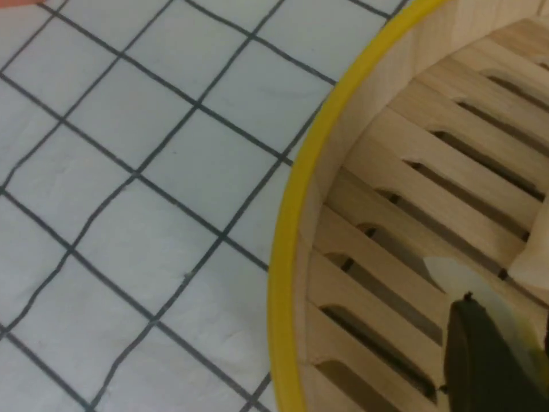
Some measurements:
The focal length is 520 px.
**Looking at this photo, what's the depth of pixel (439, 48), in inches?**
Approximately 7.2 in.

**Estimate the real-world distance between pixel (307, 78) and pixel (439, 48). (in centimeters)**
Approximately 6.1 cm.

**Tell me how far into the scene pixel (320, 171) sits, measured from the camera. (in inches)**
Approximately 6.1 in.

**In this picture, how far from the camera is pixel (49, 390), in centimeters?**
Approximately 20.3 cm.

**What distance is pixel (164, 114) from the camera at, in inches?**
Approximately 9.3 in.

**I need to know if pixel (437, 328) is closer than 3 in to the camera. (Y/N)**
N.

